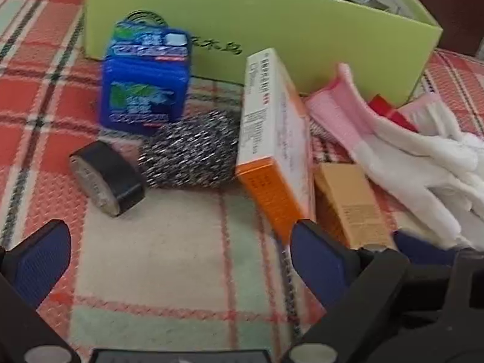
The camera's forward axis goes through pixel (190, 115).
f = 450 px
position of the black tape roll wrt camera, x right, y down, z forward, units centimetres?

-3.6, 3.4, 23.5

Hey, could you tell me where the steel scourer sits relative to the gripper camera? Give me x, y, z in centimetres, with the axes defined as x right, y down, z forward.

0.6, 1.8, 25.3

